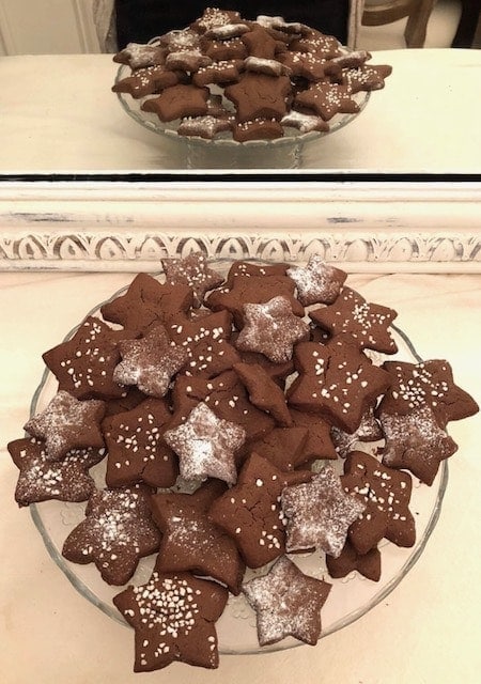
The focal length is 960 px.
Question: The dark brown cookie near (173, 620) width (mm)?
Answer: 61 mm wide.

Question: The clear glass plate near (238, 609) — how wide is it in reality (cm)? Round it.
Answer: 27 cm wide.

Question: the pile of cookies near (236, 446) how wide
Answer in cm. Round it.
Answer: roughly 32 cm

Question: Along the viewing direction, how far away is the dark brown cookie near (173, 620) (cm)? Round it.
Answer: Somewhere near 62 cm.

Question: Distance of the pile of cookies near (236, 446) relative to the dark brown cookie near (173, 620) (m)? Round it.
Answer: 0.12 m

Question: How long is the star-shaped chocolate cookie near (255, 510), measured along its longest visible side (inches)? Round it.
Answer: Somewhere around 3 in.

